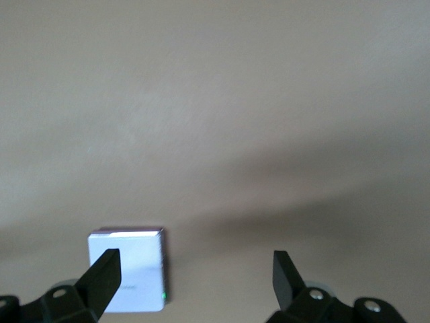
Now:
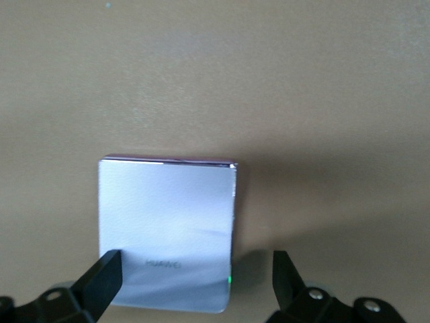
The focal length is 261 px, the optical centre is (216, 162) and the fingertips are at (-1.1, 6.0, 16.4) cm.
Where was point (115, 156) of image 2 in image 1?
[99, 231]
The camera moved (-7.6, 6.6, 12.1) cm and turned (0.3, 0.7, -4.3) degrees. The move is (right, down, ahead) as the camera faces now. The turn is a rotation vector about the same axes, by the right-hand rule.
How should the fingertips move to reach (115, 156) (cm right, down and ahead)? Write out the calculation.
Same point in image 1: (99, 231)
Lens distortion: small
With the camera's turn undone = (99, 231) rotated by (-0.3, -0.7, 4.3) degrees = (90, 224)
Disparity in y = 224 - 156 = 68 px
Pixels from centre = 224 - 162 = 62 px
Depth = (focal length * move down - pixels from centre * move ahead) / disparity = (261 * 6.6 - 62 * 12.1) / 68 = (1722.6 - 750.2) / 68 = 972.4 / 68 = 14.3 cm
Right of the camera = (x - centre x) * depth / focal length = (115 - 216) * 14.3 / 261 = -5.5 cm
Down from the camera = (y - centre y) * depth / focal length = (156 - 162) * 14.3 / 261 = -0.3 cm
Offset = (right, down, depth) - fingertips = (-5.5, -0.3, 14.3) - (-1.1, 6.0, 16.4) = (-4.4, -6.3, -2.1) cm
Would the fingertips close on that exact spot? no
